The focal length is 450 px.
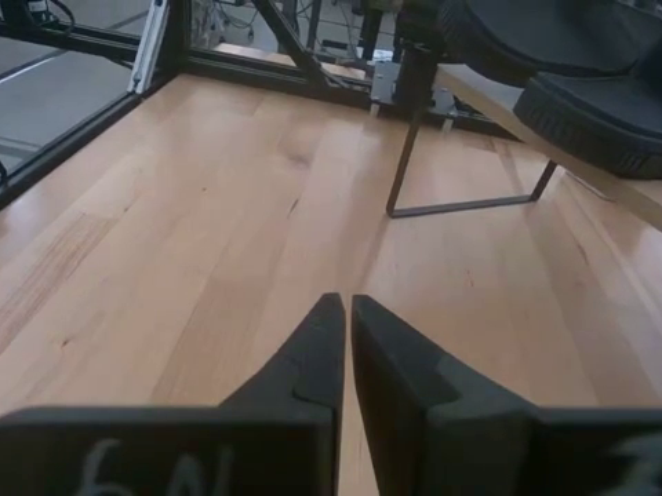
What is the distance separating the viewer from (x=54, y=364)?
0.832 feet

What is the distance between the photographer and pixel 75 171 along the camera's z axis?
0.412 meters

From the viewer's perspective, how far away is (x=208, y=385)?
0.861 ft

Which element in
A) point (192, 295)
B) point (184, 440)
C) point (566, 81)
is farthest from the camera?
point (192, 295)

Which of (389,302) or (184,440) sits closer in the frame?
(184,440)

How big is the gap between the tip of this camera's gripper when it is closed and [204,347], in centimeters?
19.9

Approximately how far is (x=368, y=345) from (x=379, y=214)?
36.6 centimetres

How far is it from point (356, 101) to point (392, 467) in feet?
2.077

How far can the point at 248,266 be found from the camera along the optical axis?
0.351 m

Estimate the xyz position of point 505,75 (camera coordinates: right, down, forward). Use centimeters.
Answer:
(10.7, -10.7, 28.1)

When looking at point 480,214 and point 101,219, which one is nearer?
point 101,219

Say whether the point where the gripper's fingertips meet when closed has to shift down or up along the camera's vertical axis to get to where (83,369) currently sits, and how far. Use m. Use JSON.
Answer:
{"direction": "down", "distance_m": 0.053}

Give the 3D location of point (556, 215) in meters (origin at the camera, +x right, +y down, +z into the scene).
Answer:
(0.249, -0.036, 0.507)

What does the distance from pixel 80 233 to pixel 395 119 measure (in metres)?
0.449

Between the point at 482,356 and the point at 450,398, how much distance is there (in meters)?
0.283

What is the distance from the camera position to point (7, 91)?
221.9 cm

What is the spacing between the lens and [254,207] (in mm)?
416

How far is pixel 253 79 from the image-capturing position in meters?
0.653

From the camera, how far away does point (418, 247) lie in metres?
0.414

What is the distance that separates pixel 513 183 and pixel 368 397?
0.522 m

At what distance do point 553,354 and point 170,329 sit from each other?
275mm

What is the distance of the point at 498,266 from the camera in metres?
0.413

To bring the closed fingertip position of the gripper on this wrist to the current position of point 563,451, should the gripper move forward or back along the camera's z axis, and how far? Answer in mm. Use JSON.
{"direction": "back", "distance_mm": 73}

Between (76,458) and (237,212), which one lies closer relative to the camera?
(76,458)

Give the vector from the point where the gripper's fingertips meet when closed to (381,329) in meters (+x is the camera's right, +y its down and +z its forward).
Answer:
(0.004, -0.003, -0.025)

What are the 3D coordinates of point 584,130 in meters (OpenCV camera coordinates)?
(0.124, -0.058, 0.225)

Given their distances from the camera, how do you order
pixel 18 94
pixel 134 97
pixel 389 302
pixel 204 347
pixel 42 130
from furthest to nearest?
1. pixel 18 94
2. pixel 42 130
3. pixel 134 97
4. pixel 389 302
5. pixel 204 347
